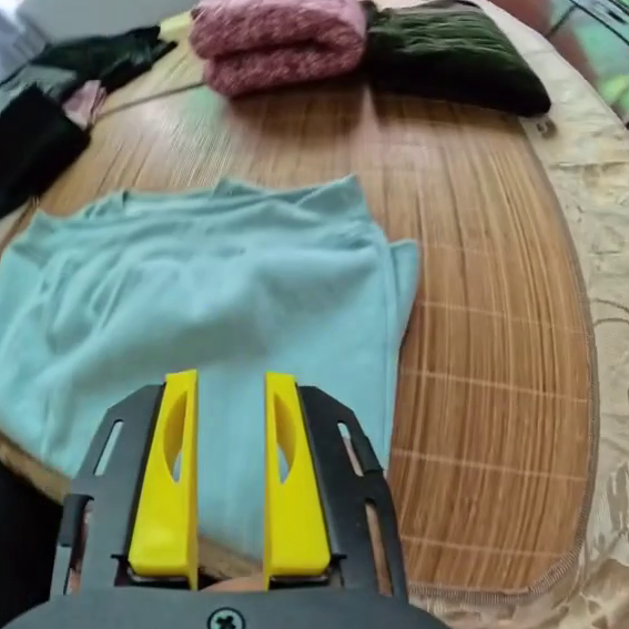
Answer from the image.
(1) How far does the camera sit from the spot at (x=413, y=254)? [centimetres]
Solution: 28.4
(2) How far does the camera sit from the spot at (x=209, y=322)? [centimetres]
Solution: 26.1
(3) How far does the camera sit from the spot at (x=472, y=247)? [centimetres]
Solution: 33.0
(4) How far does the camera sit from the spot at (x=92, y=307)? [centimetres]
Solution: 29.7
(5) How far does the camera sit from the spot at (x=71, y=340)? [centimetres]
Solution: 28.7
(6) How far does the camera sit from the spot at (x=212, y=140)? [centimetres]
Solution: 45.1
